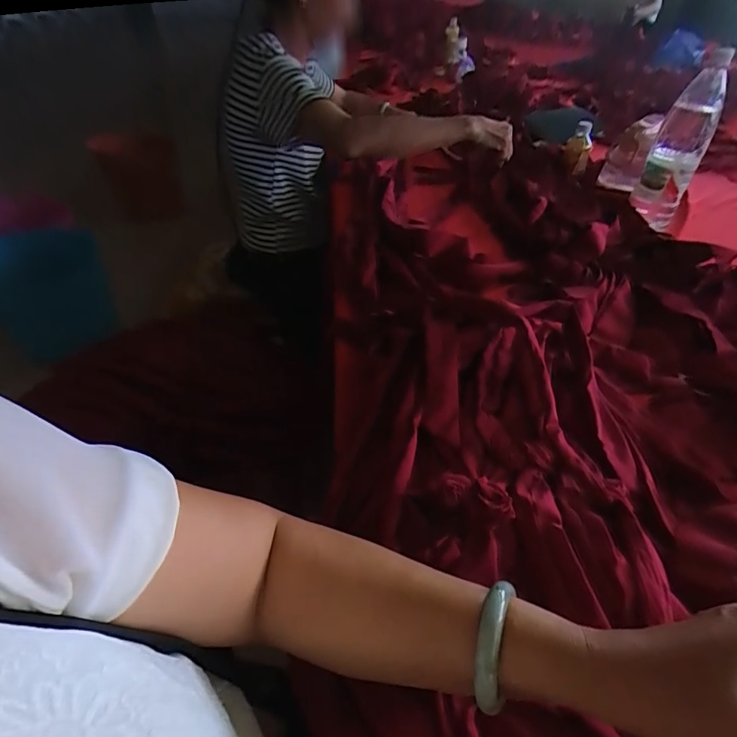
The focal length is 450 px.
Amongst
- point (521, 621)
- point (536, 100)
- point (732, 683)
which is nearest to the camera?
point (732, 683)

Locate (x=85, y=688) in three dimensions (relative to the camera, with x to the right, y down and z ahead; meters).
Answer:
(-0.114, 0.129, 0.181)

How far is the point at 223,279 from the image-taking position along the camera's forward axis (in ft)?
4.15

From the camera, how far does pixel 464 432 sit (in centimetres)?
42.6

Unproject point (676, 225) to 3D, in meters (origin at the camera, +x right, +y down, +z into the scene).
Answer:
(0.646, -0.299, 0.937)

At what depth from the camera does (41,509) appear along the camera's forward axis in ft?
0.63

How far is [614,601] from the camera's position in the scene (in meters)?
0.31

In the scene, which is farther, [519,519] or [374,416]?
[374,416]

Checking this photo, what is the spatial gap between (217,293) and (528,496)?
110.4cm

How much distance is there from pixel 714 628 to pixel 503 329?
0.31 metres

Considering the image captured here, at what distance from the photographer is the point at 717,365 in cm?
57.2

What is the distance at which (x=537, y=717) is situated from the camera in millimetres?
282

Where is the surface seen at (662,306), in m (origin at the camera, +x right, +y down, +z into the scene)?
(0.411, -0.086, 0.622)

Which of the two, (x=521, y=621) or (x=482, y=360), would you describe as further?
(x=482, y=360)

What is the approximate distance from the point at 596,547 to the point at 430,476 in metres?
0.14

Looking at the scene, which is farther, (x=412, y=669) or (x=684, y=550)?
(x=684, y=550)

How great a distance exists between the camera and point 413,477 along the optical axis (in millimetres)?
395

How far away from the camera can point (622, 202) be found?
99.3 centimetres

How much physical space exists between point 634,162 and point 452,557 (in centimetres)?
95.3

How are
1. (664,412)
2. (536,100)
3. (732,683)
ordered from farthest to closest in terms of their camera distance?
(536,100) → (664,412) → (732,683)

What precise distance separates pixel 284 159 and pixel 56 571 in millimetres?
970

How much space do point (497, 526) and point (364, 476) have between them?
125mm

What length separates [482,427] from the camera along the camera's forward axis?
42.9cm
